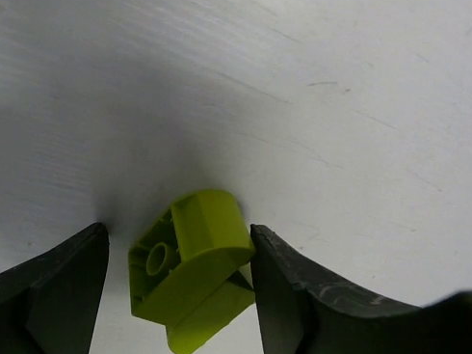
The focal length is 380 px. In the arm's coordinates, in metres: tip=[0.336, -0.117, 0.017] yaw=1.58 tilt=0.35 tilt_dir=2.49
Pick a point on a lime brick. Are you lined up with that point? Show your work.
Lime brick: pixel (189, 258)
Going straight down, the gripper lands at: (177, 232)
Error right in the picture: about 0.000 m
Error up in the picture: about 0.011 m, after correcting for the viewing angle (in raw pixels, the point is below the landing spot)
Picture right, in the arm's axes = (cos(yaw), sin(yaw)) = (cos(1.58), sin(1.58)) = (-0.009, 1.000)
Picture up, in the arm's axes = (-sin(yaw), cos(yaw)) = (-1.000, -0.009)
Move = error right * picture right + error up * picture up = 0.000 * (-0.009, 1.000) + 0.011 * (-1.000, -0.009) = (-0.011, 0.000) m
Goal = tip + move = (0.336, -0.117) + (-0.011, 0.000) = (0.325, -0.117) m
Length of the move = sqrt((-0.011)^2 + 0.000^2) = 0.011 m
Lined up (within 0.02 m)? 0.011 < 0.02, so yes
